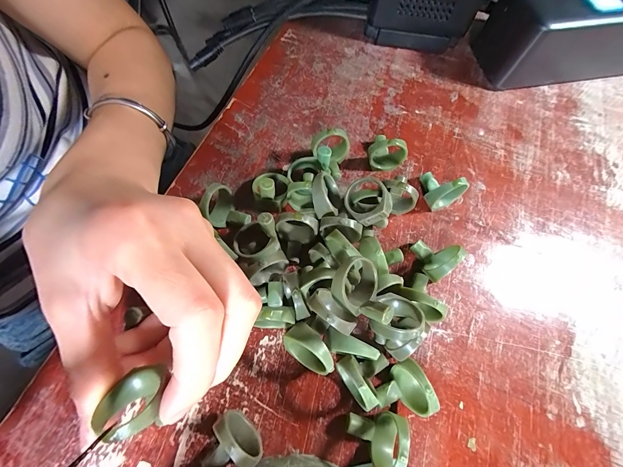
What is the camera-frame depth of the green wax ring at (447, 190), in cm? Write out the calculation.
Opposite edges: (421, 185), (469, 185)
Actual size across the line of sight: about 2.9 cm
Size in the image = 469 - 421 = 48 px
Focal length: about 280 px
Depth = focal length * actual size / size in the image = 280 * 2.9 / 48 = 16.9 cm
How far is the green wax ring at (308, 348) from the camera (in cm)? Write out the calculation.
Opposite edges: (288, 330), (333, 370)
Actual size across the line of sight: about 2.9 cm
Size in the image = sqrt((333 - 288)^2 + (370 - 330)^2) = 60 px
Depth = focal length * actual size / size in the image = 280 * 2.9 / 60 = 13.5 cm
